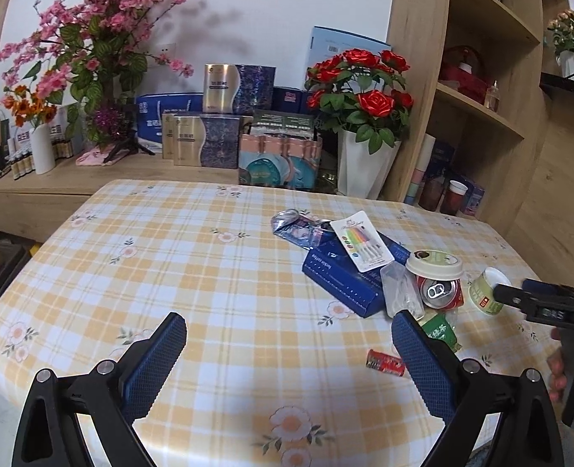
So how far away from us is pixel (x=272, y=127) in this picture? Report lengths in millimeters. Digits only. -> 693
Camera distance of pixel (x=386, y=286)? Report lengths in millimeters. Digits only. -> 316
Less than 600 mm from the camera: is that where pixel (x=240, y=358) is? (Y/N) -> Y.
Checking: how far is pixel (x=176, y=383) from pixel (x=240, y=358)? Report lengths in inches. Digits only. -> 2.9
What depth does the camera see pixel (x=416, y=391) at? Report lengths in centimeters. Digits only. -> 22.6
